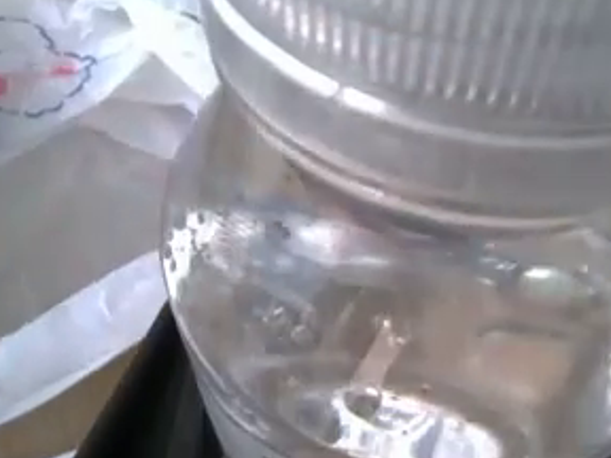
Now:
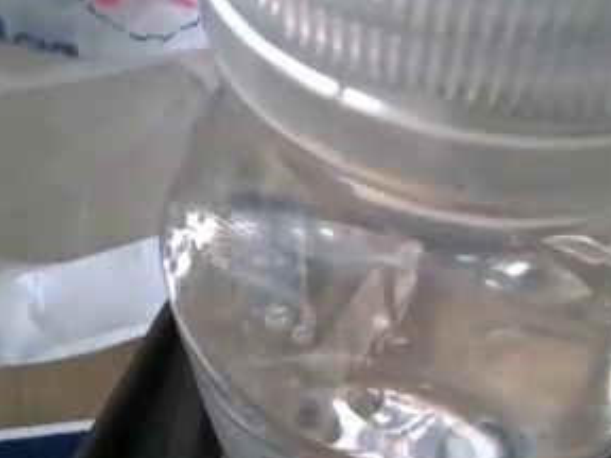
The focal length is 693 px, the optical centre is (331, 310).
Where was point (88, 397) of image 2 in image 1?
[70, 433]
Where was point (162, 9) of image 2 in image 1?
[46, 84]
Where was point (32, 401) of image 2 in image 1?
[21, 450]
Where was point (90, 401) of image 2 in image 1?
[73, 435]
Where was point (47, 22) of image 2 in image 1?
out of view
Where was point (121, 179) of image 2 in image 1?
[50, 244]
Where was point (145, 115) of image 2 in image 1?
[57, 182]
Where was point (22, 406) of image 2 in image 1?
[13, 456]
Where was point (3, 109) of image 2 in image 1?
out of view
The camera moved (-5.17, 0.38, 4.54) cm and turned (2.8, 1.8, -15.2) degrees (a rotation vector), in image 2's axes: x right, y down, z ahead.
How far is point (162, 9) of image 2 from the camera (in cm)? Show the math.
Same point in image 1: (46, 84)
Lens distortion: small
With the camera's turn undone = (46, 84) rotated by (-2.8, -1.8, 15.2) degrees = (90, 49)
Shift in x = 90 - 162 = -72 px
Pixels from centre = 90 - 331 = -241 px
Depth = (focal length * move right - pixels from centre * move ahead) / shift = (693 * (-5.17) - (-241) * 4.54) / (-72) = (-3582.81 - (-1094.14)) / (-72) = -2488.67 / (-72) = 34.6 cm
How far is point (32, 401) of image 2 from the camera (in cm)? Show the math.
Same point in image 1: (21, 450)
Lens distortion: small
With the camera's turn undone = (21, 450) rotated by (-2.8, -1.8, 15.2) degrees = (-39, 396)
Shift in x = -39 - 32 = -71 px
Pixels from centre = -39 - 331 = -370 px
Depth = (focal length * move right - pixels from centre * move ahead) / shift = (693 * (-5.17) - (-370) * 4.54) / (-71) = (-3582.81 - (-1679.8)) / (-71) = -1903.01 / (-71) = 26.8 cm
